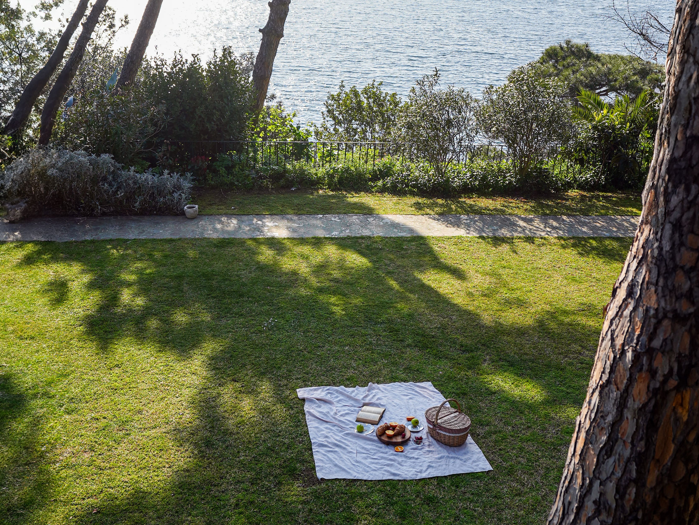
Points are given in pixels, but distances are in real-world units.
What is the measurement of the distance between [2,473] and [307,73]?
44824 millimetres

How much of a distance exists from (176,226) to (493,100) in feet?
21.0

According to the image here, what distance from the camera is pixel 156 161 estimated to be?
1109 centimetres

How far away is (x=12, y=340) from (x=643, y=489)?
5332 millimetres

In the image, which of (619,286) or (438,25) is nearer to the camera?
(619,286)

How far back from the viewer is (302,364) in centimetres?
527

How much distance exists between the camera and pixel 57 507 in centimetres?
353

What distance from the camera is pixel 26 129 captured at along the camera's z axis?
11.2 meters

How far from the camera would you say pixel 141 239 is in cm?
835

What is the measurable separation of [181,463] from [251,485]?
1.78ft

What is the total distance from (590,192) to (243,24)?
7085 cm

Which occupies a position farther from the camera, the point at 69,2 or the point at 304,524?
the point at 69,2

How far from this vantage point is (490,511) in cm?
364

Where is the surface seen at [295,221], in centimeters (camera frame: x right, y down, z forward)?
(-90, -68, 958)

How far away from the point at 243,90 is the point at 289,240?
4.62 meters

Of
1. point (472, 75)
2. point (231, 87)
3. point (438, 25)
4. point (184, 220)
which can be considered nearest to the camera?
point (184, 220)

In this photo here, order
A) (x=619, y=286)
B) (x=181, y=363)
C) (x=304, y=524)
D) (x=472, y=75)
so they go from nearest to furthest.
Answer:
(x=619, y=286) < (x=304, y=524) < (x=181, y=363) < (x=472, y=75)

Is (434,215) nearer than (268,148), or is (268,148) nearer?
(434,215)

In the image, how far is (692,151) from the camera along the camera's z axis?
2253 millimetres

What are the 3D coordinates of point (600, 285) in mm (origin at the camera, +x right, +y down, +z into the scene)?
(3266, 293, 7472)

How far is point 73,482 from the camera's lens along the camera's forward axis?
12.3 ft

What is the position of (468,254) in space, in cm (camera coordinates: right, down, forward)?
(172, -12, 834)

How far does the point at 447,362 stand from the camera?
5.39 m
